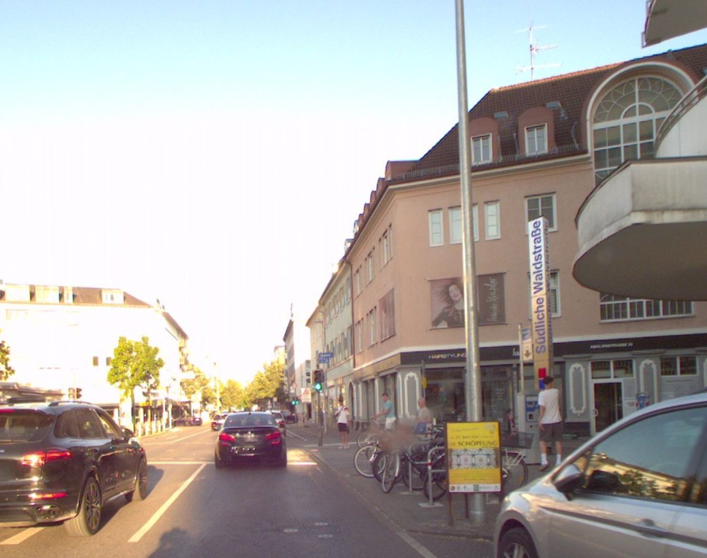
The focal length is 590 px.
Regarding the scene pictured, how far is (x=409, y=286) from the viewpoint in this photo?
27.3m

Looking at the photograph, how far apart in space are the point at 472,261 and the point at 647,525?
17.0 feet

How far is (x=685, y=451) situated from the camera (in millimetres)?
3022

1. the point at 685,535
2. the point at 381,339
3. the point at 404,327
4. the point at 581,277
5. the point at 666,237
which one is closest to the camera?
the point at 685,535

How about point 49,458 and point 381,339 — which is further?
point 381,339

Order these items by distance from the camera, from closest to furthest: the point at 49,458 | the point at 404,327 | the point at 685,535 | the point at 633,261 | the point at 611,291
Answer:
the point at 685,535 → the point at 49,458 → the point at 633,261 → the point at 611,291 → the point at 404,327

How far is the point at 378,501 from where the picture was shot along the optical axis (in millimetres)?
9021

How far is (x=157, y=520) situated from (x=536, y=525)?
5429 mm

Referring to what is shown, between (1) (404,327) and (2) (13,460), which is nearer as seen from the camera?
(2) (13,460)

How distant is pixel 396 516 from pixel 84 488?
4.10 meters

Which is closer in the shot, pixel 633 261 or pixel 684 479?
pixel 684 479

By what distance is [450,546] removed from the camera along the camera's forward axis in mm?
6154

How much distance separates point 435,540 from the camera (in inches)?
256

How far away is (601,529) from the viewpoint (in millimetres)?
3316

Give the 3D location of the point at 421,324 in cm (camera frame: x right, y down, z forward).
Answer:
(275, 207, 2685)

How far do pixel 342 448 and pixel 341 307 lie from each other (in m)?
23.9

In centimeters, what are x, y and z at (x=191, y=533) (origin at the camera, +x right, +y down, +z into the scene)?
(-196, 300, 658)

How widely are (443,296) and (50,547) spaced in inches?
880

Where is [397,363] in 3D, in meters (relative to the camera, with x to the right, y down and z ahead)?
(1.81, 3.79, 27.15)

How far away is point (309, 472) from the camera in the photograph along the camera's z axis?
43.2 ft

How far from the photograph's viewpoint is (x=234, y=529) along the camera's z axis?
6866mm

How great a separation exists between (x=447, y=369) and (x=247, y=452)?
14212 millimetres

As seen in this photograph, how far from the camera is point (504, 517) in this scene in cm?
449
